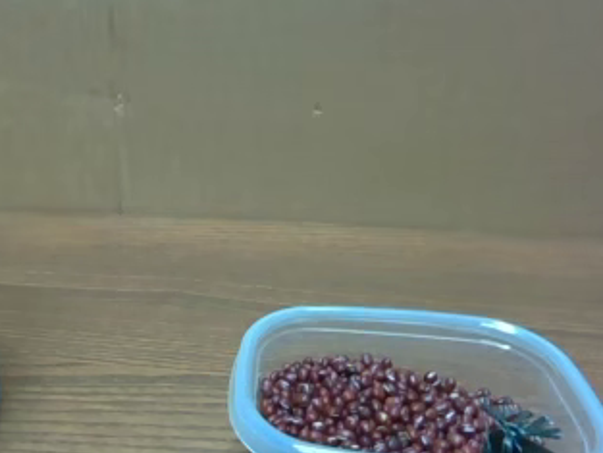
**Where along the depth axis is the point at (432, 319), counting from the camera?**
The point at (432, 319) is at a depth of 35.5 cm.

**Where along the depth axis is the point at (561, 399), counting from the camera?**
The point at (561, 399) is at a depth of 31.7 cm.

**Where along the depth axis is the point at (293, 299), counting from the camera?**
The point at (293, 299) is at a depth of 50.0 cm.

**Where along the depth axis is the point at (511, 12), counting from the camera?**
The point at (511, 12) is at a depth of 56.6 cm.

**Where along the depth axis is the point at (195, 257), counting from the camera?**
The point at (195, 257) is at a depth of 55.4 cm.

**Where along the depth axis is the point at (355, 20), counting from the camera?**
The point at (355, 20) is at a depth of 56.6 cm.

